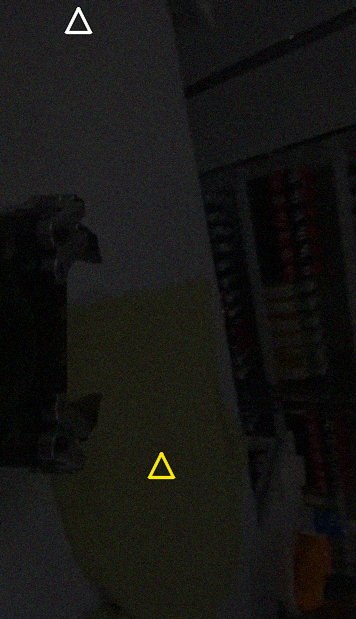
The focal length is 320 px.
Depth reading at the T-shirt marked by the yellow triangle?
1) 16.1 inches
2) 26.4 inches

1) 16.1 inches

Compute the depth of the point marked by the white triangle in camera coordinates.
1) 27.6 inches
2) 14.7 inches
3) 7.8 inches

2) 14.7 inches

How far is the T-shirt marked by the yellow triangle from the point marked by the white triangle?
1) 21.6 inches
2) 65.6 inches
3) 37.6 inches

1) 21.6 inches

